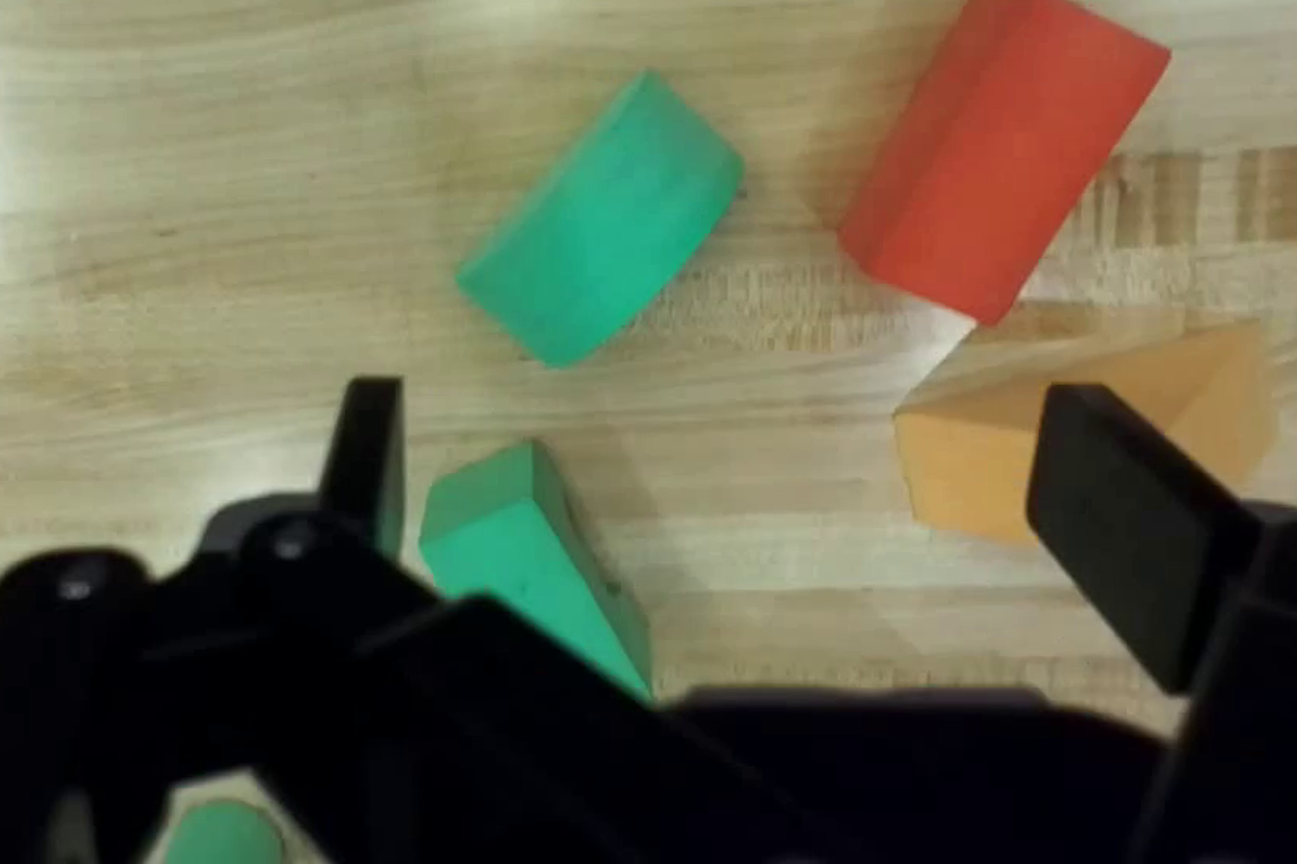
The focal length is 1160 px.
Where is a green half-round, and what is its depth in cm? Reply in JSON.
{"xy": [604, 226], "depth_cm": 28.3}
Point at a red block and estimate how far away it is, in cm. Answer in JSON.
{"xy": [1004, 147], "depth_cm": 27.3}
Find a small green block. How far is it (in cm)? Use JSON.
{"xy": [525, 551], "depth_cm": 31.8}
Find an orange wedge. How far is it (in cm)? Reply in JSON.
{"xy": [973, 461], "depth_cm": 32.4}
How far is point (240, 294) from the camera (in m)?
0.338
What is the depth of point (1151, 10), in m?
0.299
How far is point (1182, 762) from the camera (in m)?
0.078
